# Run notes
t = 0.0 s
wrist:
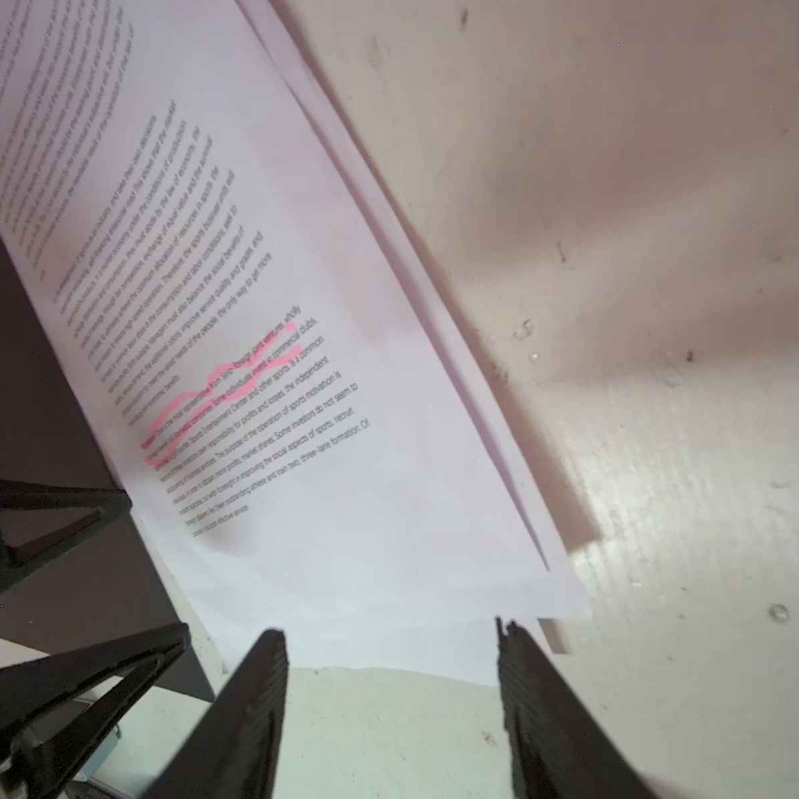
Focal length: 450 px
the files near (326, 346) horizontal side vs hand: left
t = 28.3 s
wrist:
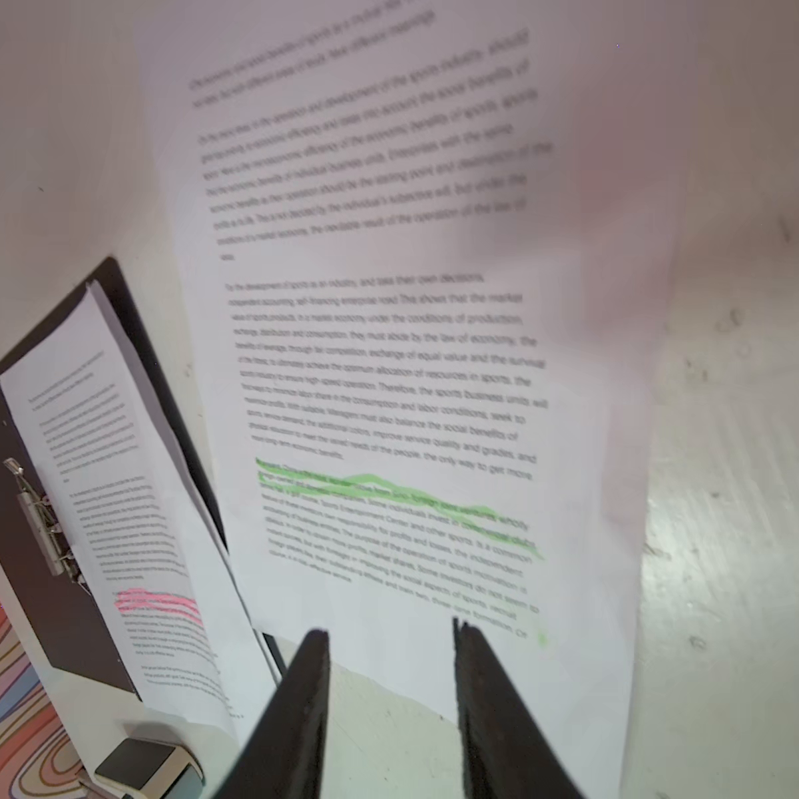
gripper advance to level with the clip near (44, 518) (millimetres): 246
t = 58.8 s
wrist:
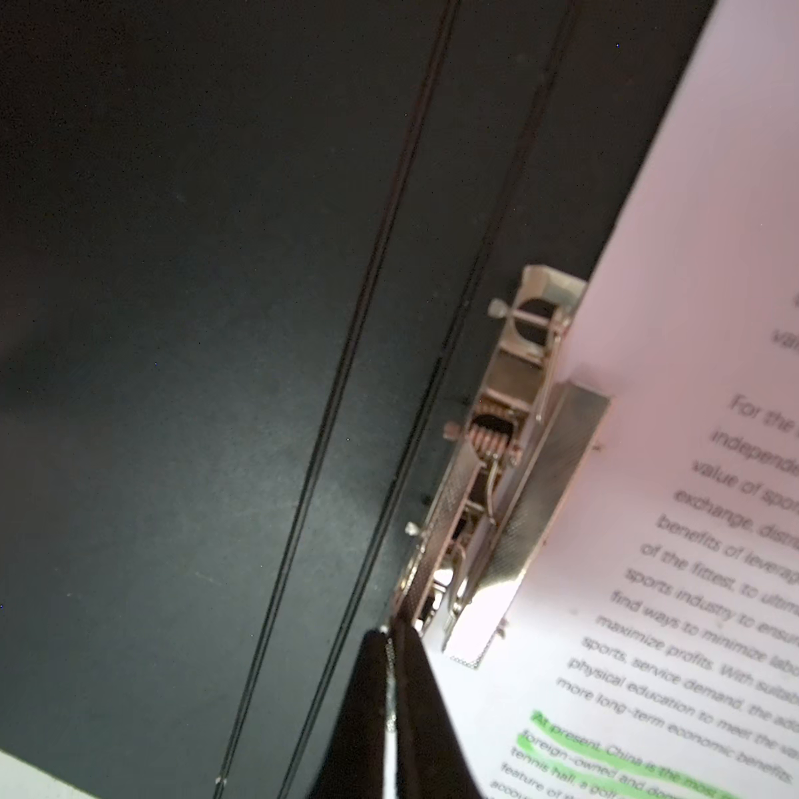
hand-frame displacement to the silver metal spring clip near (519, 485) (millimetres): 30 to the right, then 29 up, then 16 forward
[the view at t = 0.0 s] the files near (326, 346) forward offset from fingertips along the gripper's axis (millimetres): 90
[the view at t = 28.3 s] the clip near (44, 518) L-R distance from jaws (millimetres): 293 to the left
